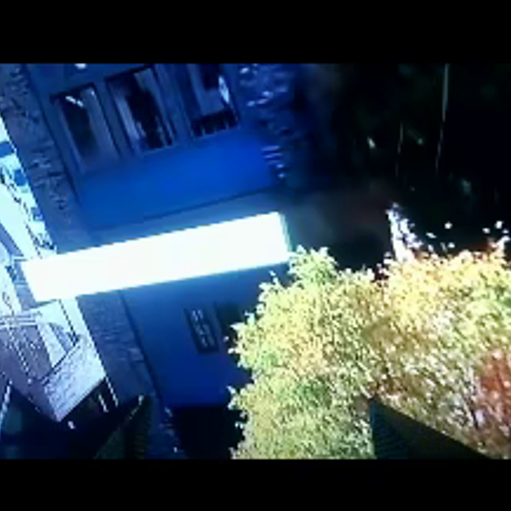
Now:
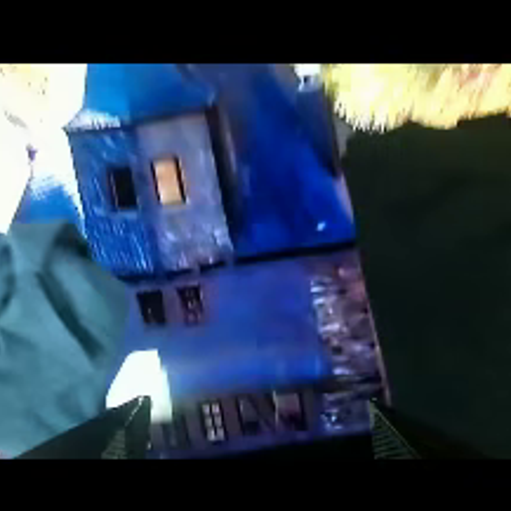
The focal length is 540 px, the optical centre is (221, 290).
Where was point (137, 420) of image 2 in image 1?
on the gripper
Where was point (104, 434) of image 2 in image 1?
on the gripper
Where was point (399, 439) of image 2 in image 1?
on the gripper
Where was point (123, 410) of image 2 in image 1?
on the gripper
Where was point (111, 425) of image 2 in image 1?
on the gripper
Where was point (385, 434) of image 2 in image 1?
on the gripper
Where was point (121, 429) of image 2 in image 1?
on the gripper
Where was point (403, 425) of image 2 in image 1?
on the gripper
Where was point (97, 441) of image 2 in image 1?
on the gripper
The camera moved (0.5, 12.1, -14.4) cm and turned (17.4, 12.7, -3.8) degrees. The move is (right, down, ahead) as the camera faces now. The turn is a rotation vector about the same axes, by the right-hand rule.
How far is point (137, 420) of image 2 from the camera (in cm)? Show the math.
Match in image 1: it moves with the camera, so can't triangulate
Estimated depth ≈ 18.0 cm
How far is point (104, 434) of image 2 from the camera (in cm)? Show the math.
Match in image 1: it moves with the camera, so can't triangulate
Estimated depth ≈ 15.5 cm
